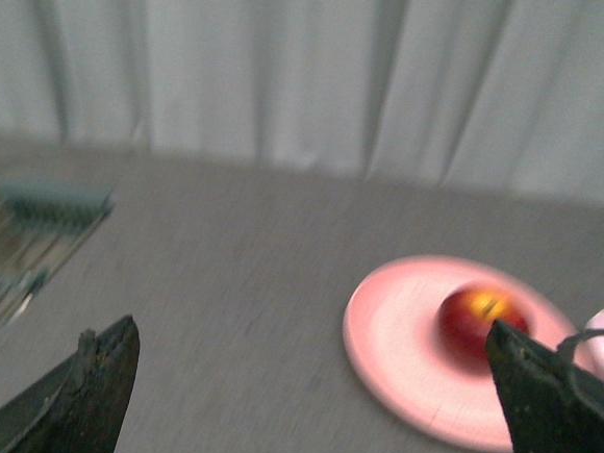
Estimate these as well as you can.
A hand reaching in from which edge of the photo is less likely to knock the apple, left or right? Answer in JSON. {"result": "left"}
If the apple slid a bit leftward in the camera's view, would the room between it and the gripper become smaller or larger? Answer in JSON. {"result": "smaller"}
